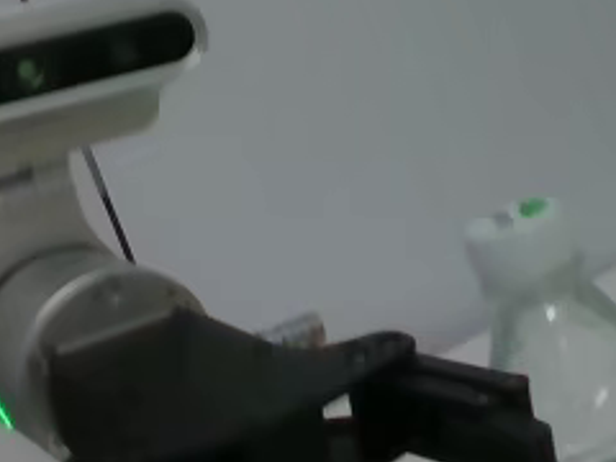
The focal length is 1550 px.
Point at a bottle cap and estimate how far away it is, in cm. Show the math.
Position in the image: (522, 242)
Opposite edges: (472, 266), (567, 224)
Size in the image = sqrt((567 - 472)^2 + (266 - 224)^2) = 104 px
True size ≈ 3.0 cm
Distance = focal length * true size / size in the image = 1550 * 3.0 / 104 = 44.7 cm
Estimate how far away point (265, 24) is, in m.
0.917
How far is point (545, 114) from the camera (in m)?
0.970
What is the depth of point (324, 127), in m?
0.928
